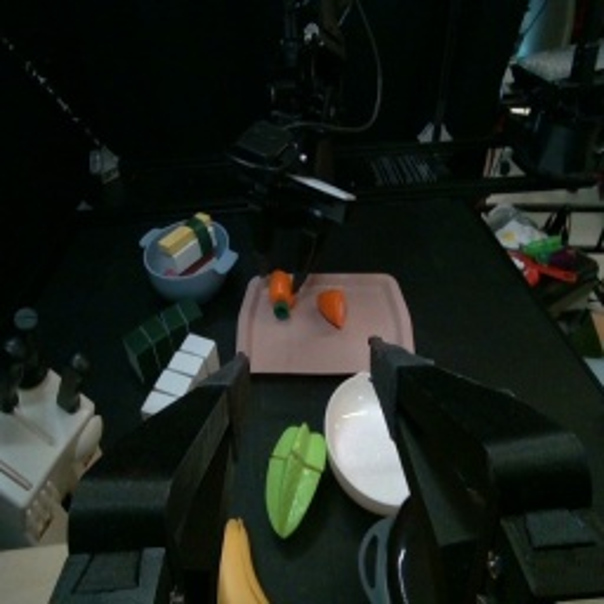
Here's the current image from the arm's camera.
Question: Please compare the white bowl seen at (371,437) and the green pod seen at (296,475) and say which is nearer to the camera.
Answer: the green pod

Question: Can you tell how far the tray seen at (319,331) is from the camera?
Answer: 0.48 m

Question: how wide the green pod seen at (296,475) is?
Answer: 0.05 m

